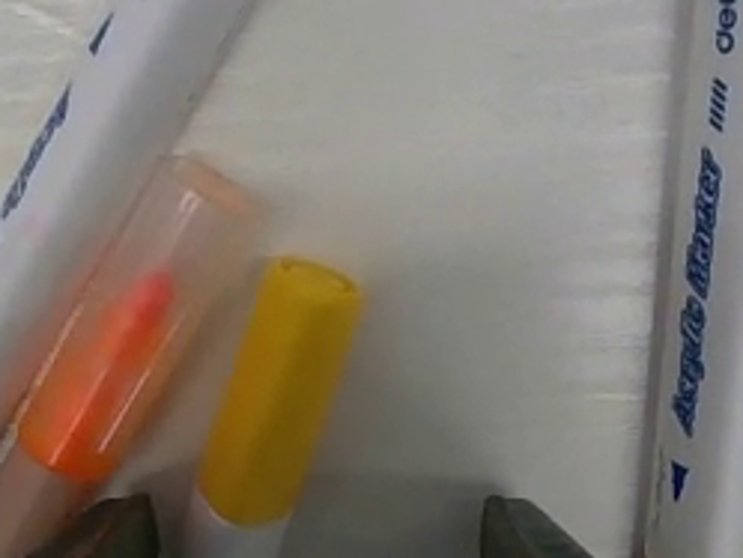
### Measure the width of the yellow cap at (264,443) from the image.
12 millimetres

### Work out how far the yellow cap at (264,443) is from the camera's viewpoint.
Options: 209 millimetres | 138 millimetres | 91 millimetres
138 millimetres

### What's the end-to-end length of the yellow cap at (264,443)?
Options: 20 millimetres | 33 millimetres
33 millimetres

